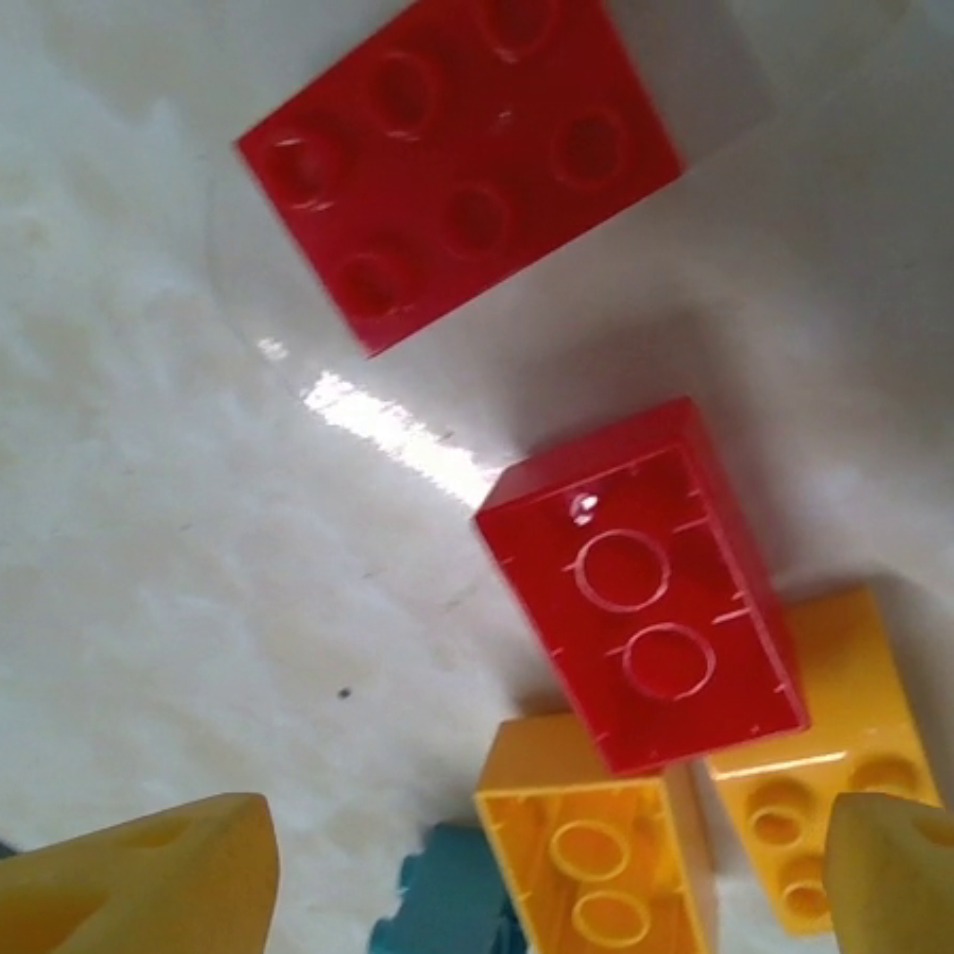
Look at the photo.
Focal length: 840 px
From the fingertips, the distance to the small red rectangular plastic brick @ (642, 585) comes to four centimetres.
